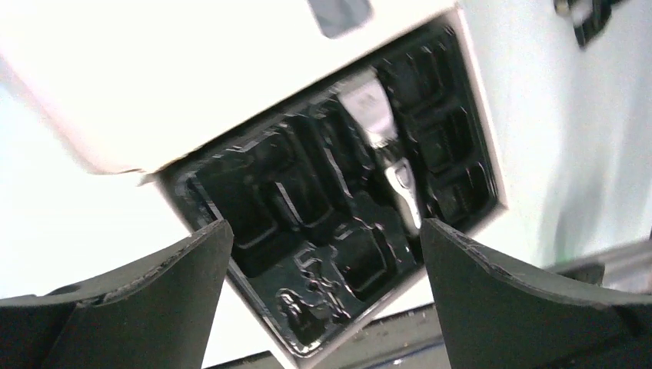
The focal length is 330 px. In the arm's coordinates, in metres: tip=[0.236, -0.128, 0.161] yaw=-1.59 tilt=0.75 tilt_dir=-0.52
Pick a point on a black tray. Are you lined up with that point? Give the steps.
Black tray: pixel (281, 177)
Spot straight below the gripper: (258, 173)
Offset right in the picture ≈ 0.019 m
Offset up in the picture ≈ -0.005 m
Picture right, in the arm's axes = (cos(yaw), sin(yaw)) = (cos(-1.59), sin(-1.59)) = (-0.019, -1.000)
Picture up, in the arm's axes = (-sin(yaw), cos(yaw)) = (1.000, -0.019)
Move = offset right · picture right + offset up · picture up = 0.019 · (-0.019, -1.000) + (-0.005) · (1.000, -0.019) = (-0.005, -0.019) m
Target = tip + move = (0.236, -0.128) + (-0.005, -0.019) = (0.231, -0.147) m
Distance to move = √((-0.005)² + (-0.019)²) = 0.01965 m
Lined up (within 0.02 m)? 0.01965 < 0.02, so yes
